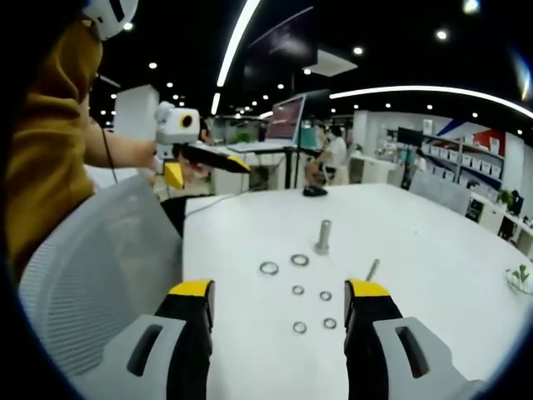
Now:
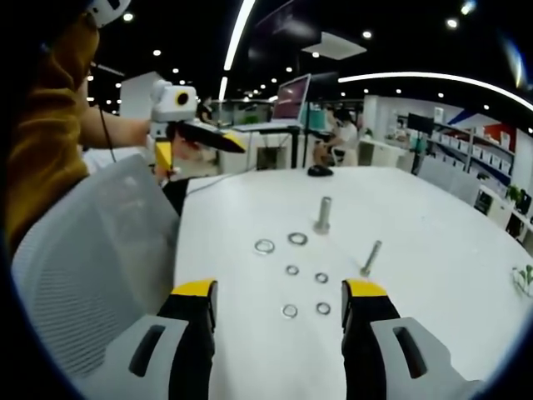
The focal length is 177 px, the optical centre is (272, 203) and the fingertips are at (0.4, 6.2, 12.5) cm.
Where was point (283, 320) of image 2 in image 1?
[290, 336]
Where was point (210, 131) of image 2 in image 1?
[214, 153]
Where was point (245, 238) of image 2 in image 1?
[249, 260]
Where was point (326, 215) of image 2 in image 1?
[326, 237]
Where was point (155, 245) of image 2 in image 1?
[160, 266]
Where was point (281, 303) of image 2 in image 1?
[289, 321]
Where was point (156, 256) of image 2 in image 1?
[162, 277]
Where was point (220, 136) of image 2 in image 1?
[224, 158]
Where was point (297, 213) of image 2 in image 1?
[297, 235]
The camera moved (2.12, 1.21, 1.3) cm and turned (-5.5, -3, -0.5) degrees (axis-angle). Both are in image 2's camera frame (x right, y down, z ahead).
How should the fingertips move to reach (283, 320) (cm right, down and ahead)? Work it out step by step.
Same point in image 1: (290, 336)
Lens distortion: too large to triangulate
Depth ~ 16.3 cm
Right of the camera ~ 1.2 cm
Down from the camera ~ 12.8 cm
From the fingertips = (right, down, depth) - fingertips = (1.2, 12.8, 16.3) - (0.4, 6.2, 12.5) = (0.8, 6.6, 3.8) cm
Between the fingers? no
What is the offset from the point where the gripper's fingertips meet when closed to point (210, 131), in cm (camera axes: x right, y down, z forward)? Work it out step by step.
Same point in image 1: (214, 153)
Lens distortion: too large to triangulate
Depth ~ 27.3 cm
Right of the camera ~ -10.7 cm
Down from the camera ~ -12.4 cm
From the fingertips = (right, down, depth) - fingertips = (-10.7, -12.4, 27.3) - (0.4, 6.2, 12.5) = (-11.1, -18.6, 14.8) cm
Between the fingers? no
